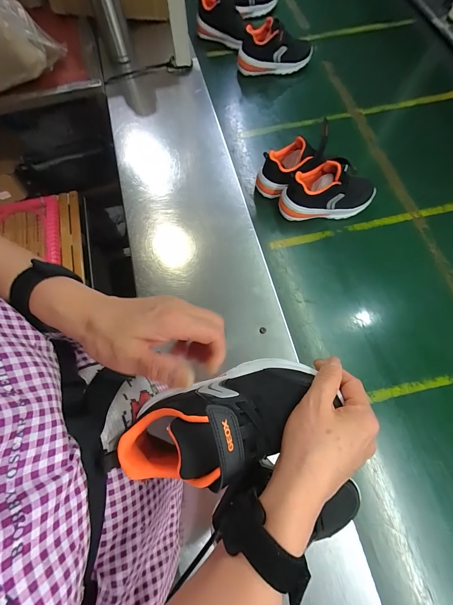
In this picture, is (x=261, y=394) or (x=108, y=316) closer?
(x=108, y=316)

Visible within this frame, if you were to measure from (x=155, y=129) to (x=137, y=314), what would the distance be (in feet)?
2.151

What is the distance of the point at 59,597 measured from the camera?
0.148 m

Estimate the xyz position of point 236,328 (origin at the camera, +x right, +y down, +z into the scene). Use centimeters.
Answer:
(1.9, 4.9, 50.2)

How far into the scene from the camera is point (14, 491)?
0.154m

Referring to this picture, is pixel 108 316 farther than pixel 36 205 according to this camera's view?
No

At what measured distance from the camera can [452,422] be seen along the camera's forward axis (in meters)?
0.469

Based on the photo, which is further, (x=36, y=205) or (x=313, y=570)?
(x=36, y=205)

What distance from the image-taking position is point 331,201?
22.52 inches

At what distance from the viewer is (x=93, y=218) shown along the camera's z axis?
1.127 m

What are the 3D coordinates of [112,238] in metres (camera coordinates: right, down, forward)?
(-0.509, -0.286, 1.185)

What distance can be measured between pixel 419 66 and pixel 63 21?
1.145 metres

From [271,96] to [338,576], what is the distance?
3.559ft

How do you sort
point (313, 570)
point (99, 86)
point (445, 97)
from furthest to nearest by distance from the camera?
point (445, 97) > point (99, 86) > point (313, 570)

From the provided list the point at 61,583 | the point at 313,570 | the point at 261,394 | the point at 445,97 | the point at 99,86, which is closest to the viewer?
the point at 61,583

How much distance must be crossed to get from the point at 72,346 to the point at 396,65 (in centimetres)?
130.2

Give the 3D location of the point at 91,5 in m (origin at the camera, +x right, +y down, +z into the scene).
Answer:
(-0.314, -0.689, 0.615)

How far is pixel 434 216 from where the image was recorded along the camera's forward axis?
614mm

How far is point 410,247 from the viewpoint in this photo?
0.579m

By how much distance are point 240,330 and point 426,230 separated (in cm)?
48.8

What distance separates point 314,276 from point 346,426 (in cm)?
40.7

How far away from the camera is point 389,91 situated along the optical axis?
1.005 m

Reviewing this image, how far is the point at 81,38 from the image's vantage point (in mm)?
745
